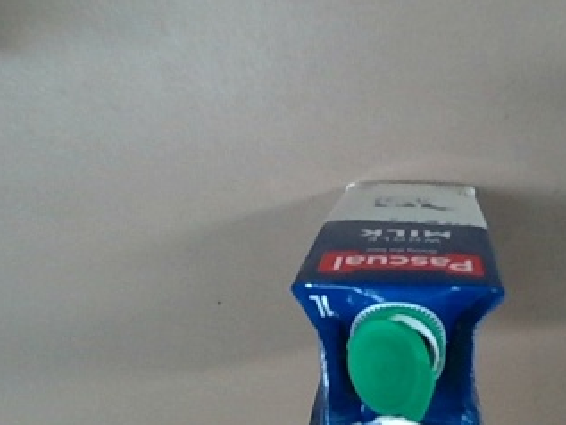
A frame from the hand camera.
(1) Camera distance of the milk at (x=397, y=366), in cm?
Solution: 20.2 cm.
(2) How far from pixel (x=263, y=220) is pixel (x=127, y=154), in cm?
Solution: 8.9 cm.
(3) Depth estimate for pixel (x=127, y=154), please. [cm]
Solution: 43.2 cm.
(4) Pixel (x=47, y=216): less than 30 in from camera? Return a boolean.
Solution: True
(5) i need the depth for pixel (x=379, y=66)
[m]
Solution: 0.393 m.
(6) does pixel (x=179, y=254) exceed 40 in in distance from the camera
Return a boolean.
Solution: False
